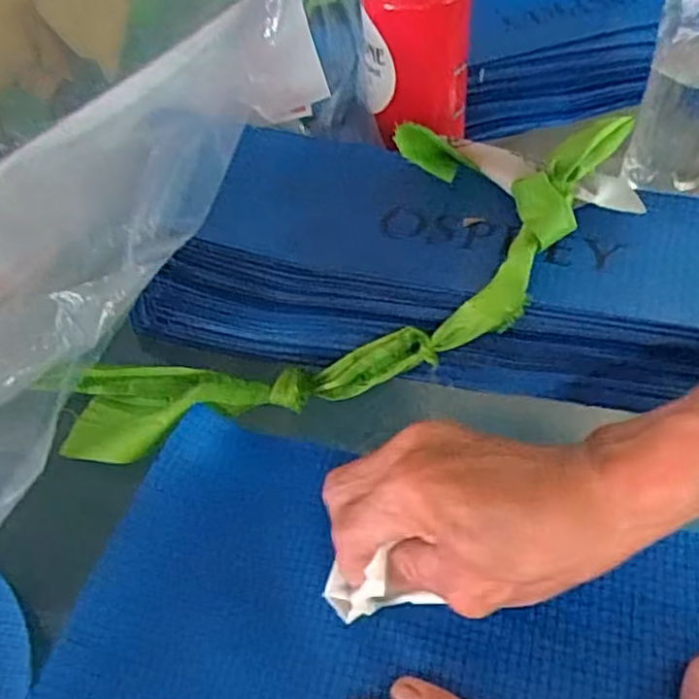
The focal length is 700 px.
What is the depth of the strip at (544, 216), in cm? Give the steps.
Endpoints: (61, 454), (630, 116)
Real size ≈ 36.0 cm
Size in the image = √((630 − 61)² + (454 − 116)²) = 662 px
Distance = focal length × real size / size in the image = 700 × 36.0 / 662 = 38.1 cm
